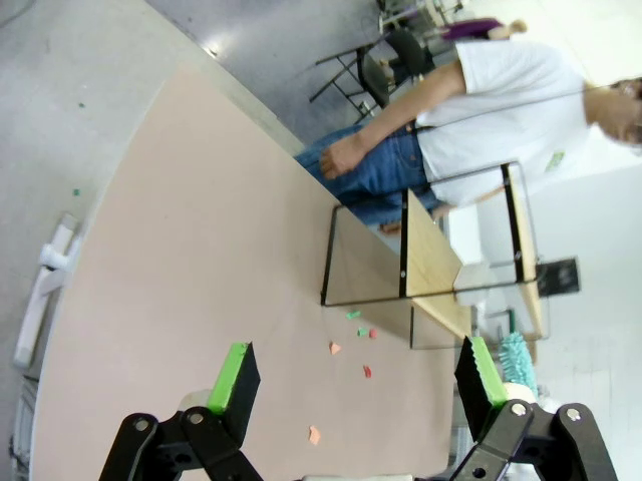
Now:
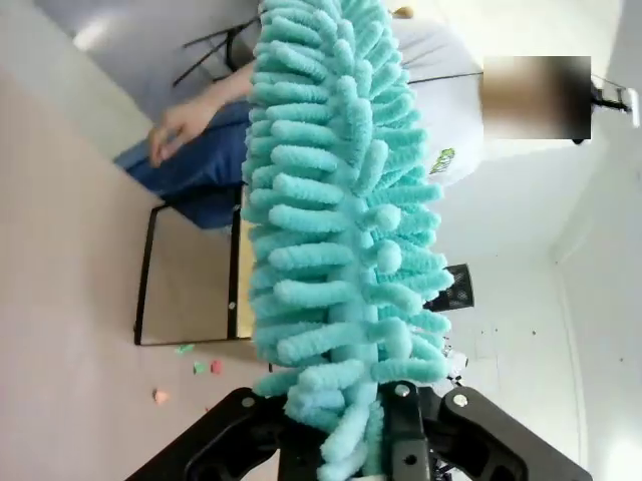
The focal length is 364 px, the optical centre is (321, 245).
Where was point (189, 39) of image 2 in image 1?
[319, 57]
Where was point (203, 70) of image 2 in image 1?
[337, 87]
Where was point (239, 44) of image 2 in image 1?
[369, 63]
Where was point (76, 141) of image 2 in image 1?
[279, 152]
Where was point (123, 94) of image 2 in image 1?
[266, 110]
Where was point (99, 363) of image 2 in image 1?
[297, 314]
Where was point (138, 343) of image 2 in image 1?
[323, 303]
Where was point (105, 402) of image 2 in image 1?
[297, 344]
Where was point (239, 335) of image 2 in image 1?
[408, 295]
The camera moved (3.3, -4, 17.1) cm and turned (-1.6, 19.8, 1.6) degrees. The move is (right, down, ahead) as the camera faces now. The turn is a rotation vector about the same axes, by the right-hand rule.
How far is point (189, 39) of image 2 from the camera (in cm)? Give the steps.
In image 1: (319, 57)
Lens distortion: too large to triangulate
Depth by eye ≈ 233.0 cm
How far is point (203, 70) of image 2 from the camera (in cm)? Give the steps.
In image 1: (337, 87)
Lens distortion: too large to triangulate
Depth by eye ≈ 252.3 cm
